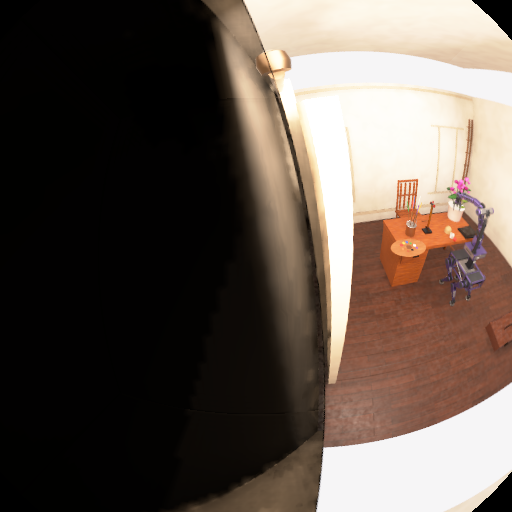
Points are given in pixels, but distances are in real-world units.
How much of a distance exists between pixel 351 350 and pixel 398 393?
821mm

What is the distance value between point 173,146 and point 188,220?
0.043 m

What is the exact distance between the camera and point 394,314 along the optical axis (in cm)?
216.7

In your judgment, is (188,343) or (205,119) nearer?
(188,343)

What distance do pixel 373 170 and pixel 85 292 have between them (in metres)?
3.984

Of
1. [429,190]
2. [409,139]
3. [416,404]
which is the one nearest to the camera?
[416,404]

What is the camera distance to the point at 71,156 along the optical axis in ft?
0.124

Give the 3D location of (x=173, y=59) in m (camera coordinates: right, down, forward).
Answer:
(-0.058, -0.139, 0.085)

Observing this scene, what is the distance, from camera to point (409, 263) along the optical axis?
2114mm

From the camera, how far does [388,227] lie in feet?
7.653

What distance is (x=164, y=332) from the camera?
0.237 feet

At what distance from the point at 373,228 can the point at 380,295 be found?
1.622m

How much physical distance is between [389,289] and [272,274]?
9.666 ft

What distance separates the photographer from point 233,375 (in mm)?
121

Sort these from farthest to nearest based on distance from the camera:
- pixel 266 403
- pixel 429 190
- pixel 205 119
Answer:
pixel 429 190 → pixel 266 403 → pixel 205 119

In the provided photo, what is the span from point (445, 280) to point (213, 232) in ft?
10.937

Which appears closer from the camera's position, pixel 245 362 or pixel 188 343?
pixel 188 343

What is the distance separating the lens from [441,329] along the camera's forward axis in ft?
5.574

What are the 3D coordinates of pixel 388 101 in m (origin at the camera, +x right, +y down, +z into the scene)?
(2.168, -2.528, 2.097)

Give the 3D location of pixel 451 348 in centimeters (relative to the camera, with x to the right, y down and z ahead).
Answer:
(242.1, 114.6, 145.9)

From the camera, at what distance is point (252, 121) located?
313 millimetres

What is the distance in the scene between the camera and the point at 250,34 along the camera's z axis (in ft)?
1.026

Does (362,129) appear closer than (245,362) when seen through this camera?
No
